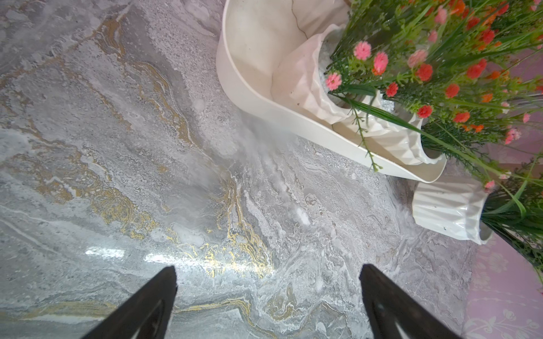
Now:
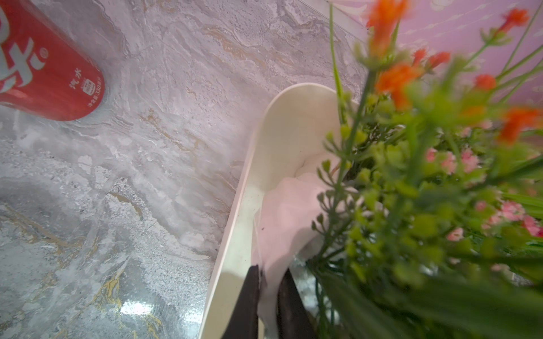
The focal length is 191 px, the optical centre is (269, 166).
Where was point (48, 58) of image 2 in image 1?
out of view
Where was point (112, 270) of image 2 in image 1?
[113, 11]
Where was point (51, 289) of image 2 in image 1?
[41, 5]
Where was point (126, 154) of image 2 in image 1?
out of view
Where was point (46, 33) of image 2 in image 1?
out of view
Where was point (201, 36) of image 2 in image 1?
out of view
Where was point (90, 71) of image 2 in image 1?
out of view
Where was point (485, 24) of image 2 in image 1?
out of view
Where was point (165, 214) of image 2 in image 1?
out of view
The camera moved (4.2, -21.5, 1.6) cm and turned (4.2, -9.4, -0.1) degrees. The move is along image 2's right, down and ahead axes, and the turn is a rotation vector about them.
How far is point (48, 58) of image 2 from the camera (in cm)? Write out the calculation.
Match in image 1: out of view, so can't triangulate
Depth: about 11.8 cm
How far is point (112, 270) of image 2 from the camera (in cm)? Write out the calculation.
Match in image 1: (113, 11)
Lens distortion: small, but non-square pixels can throw off triangulation
Depth: about 18.7 cm
